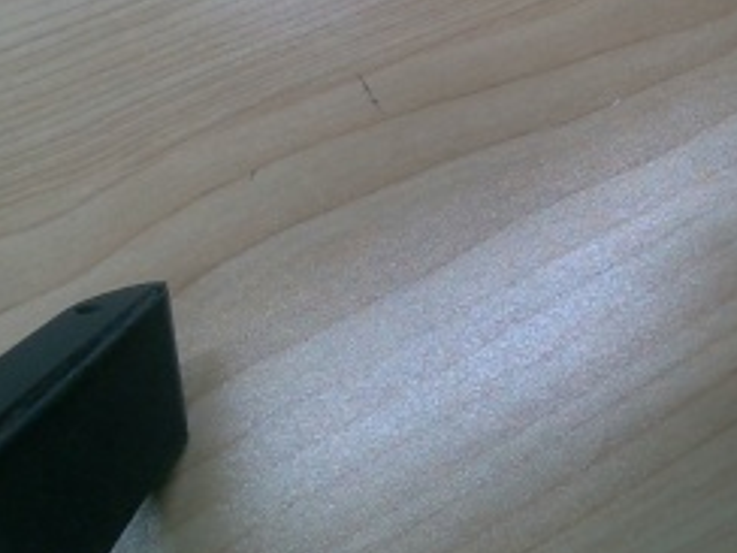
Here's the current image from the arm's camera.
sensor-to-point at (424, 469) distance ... 10 centimetres.
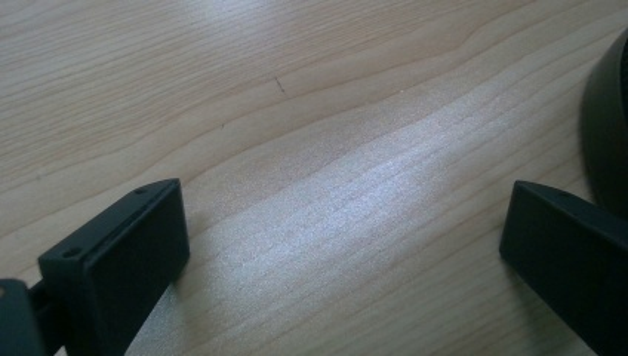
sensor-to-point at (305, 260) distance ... 10 centimetres.
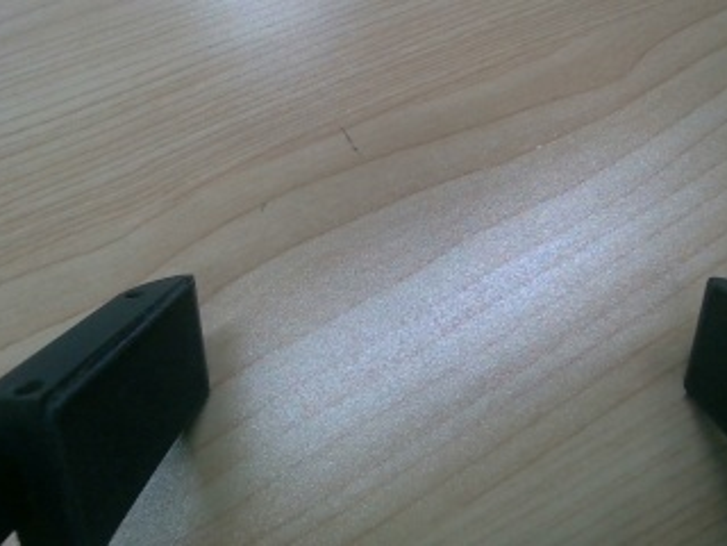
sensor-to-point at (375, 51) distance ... 14 centimetres.
